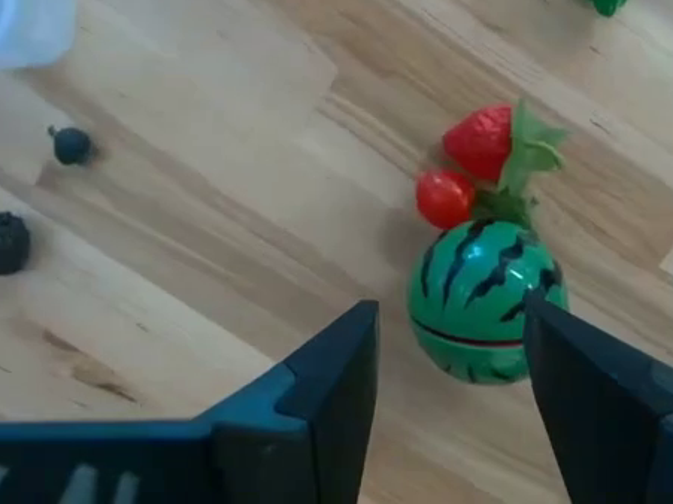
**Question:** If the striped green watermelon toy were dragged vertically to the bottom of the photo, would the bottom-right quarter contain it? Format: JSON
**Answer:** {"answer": "yes"}

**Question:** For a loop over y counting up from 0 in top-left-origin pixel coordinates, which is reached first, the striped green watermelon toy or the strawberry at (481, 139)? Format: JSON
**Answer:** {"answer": "the strawberry"}

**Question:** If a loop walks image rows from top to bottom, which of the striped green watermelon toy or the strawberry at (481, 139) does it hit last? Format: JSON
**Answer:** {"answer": "the striped green watermelon toy"}

